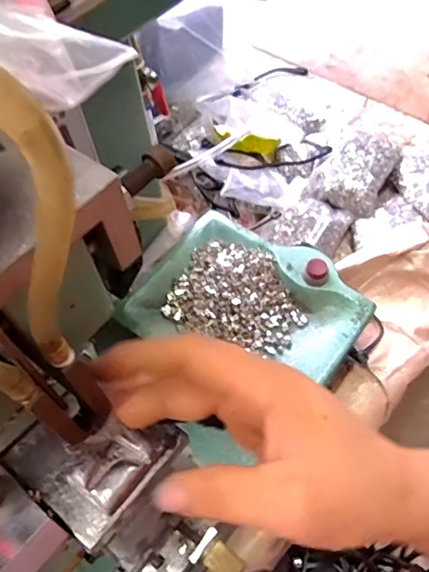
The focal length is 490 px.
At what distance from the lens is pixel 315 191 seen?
22.17 inches

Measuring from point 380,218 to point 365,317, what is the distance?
0.564 ft

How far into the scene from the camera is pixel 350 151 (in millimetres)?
570

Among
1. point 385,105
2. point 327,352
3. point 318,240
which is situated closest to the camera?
point 327,352

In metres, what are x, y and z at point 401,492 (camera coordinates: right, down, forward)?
(0.077, 0.085, 0.198)

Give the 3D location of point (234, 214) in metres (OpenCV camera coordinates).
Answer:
(0.023, -0.077, 0.532)

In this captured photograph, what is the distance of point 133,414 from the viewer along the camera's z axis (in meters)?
0.226

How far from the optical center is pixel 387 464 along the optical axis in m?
0.199

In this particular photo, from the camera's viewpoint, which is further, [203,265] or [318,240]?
[318,240]

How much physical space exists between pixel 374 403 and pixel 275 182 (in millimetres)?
253

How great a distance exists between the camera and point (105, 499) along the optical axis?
242 millimetres

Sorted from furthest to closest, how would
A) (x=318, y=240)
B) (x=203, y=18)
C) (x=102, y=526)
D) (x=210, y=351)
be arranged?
1. (x=203, y=18)
2. (x=318, y=240)
3. (x=102, y=526)
4. (x=210, y=351)

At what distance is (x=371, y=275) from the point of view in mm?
504

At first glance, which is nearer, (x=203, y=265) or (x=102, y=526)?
(x=102, y=526)

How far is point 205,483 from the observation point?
0.194 m

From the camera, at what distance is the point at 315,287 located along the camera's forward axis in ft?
1.417

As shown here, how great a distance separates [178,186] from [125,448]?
0.388 m

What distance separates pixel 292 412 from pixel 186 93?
1.708 ft

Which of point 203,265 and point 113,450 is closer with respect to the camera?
point 113,450

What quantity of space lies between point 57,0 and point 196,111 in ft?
1.494

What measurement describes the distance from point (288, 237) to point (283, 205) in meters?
0.042

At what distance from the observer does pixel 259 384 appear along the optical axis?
0.651ft

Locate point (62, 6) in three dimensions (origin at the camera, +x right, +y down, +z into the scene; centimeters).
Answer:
(-5.7, -10.5, 18.9)
